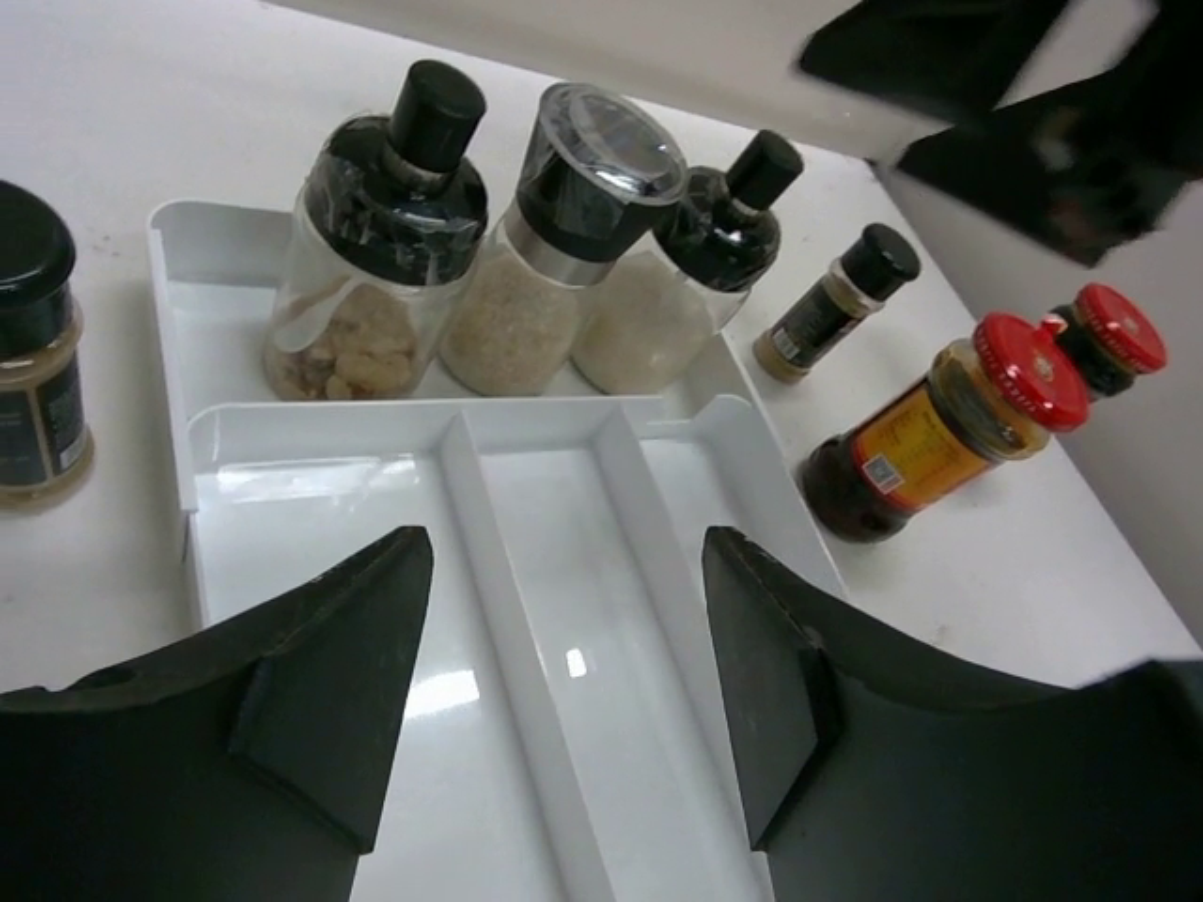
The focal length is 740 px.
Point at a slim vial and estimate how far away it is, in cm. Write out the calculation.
Pixel: (837, 301)
Opposite edges: (769, 374), (903, 240)
Apparent size = √((903 − 769)² + (374 − 240)²) = 190 px
Real size ≈ 10.9 cm
Distance = focal length × real size / apparent size = 740 × 10.9 / 190 = 42.5 cm
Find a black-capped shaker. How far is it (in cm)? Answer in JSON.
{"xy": [700, 254], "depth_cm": 31.5}
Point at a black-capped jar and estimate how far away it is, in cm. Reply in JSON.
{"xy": [376, 235], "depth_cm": 22.8}
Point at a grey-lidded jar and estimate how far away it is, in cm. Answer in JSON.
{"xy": [564, 226], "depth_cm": 26.9}
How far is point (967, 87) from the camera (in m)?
0.191
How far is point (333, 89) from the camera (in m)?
0.420
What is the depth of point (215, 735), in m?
0.067
